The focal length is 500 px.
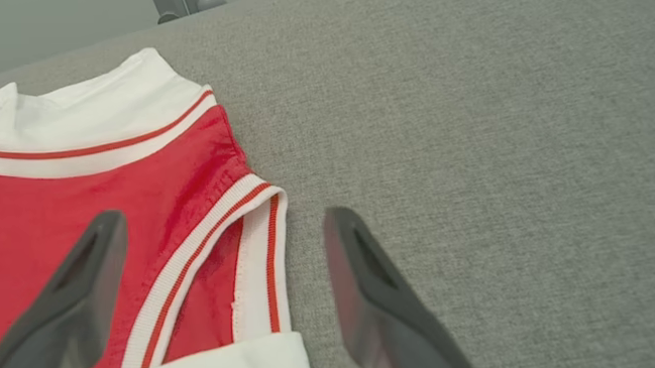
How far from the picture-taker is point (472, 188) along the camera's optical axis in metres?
0.220

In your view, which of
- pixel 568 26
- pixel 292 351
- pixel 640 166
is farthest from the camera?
pixel 568 26

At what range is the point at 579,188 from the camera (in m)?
0.216

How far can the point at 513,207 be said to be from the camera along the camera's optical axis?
0.213 m

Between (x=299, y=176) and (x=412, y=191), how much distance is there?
4.9cm

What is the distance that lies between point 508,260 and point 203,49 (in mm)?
221

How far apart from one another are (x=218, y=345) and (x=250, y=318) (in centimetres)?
1.6

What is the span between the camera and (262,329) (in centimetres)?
18.1

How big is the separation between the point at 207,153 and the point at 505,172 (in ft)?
0.411

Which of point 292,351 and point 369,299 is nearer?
point 369,299

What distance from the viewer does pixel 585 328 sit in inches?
7.14

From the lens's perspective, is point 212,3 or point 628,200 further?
point 212,3

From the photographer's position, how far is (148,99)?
0.271 meters

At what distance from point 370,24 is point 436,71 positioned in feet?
0.199

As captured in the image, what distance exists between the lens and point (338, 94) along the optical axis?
0.877ft

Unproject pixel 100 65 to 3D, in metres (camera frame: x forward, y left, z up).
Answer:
(0.333, 0.162, 0.087)

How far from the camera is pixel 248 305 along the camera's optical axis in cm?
18.7

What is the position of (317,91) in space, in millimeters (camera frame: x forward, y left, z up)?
(272, 6, 49)

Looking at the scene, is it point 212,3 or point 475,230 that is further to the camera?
point 212,3

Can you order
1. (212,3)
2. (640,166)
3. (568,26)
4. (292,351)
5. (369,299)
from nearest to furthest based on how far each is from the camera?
(369,299) < (292,351) < (640,166) < (568,26) < (212,3)

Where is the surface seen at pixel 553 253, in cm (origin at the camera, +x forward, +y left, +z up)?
(19.9, -7.8, -2.5)

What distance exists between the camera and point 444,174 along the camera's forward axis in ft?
0.739

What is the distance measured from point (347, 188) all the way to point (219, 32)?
0.564 ft
